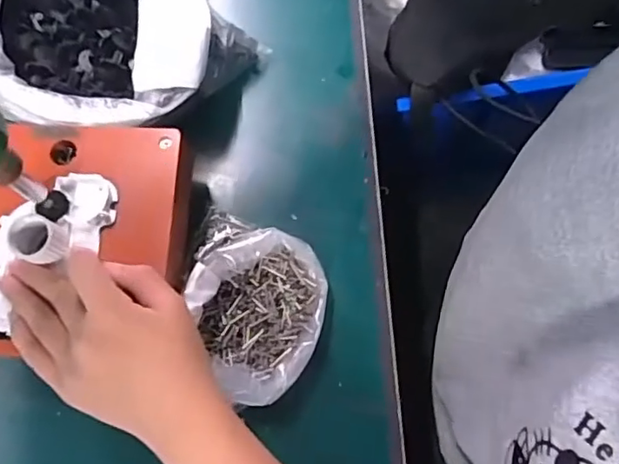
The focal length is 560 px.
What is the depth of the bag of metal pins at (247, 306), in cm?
40.2
